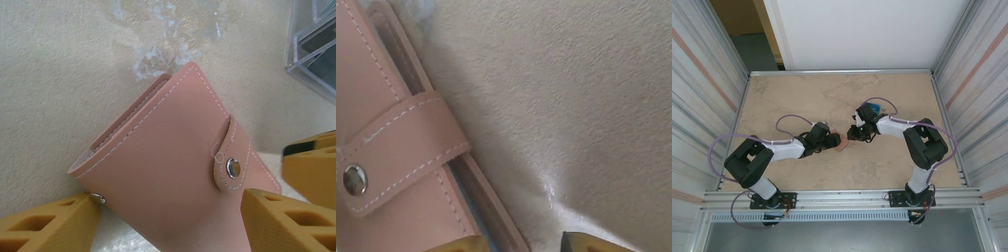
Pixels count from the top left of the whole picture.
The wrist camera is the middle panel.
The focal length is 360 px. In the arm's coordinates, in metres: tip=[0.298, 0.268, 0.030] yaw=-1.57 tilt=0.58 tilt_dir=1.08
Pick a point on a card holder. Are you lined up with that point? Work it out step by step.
Card holder: at (352, 122)
Where the gripper would land: (557, 220)
Gap right in the picture ≈ -0.061 m
Gap up in the picture ≈ 0.028 m
Picture right, in the arm's axes = (cos(yaw), sin(yaw)) = (cos(-1.57), sin(-1.57)) = (0.001, -1.000)
Picture up, in the arm's axes = (-sin(yaw), cos(yaw)) = (1.000, 0.001)
Move = gap right × picture right + gap up × picture up = -0.061 × (0.001, -1.000) + 0.028 × (1.000, 0.001) = (0.028, 0.061) m
Target = tip + move = (0.298, 0.268) + (0.028, 0.061) = (0.326, 0.329) m
Length of the move = √(0.028² + 0.061²) = 0.067 m
Lined up (within 0.02 m)? 0.067 ≥ 0.02, so no
